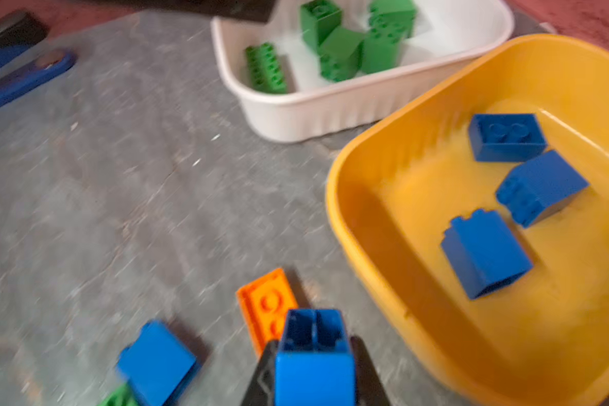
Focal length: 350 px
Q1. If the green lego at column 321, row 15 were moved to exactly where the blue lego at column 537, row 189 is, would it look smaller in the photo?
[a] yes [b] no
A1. b

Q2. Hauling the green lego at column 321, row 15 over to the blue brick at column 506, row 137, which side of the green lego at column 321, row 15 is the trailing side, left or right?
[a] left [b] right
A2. a

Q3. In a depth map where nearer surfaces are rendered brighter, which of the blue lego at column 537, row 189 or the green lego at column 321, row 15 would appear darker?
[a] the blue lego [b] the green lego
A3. b

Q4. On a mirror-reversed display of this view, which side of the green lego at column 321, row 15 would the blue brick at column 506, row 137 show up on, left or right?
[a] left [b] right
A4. a

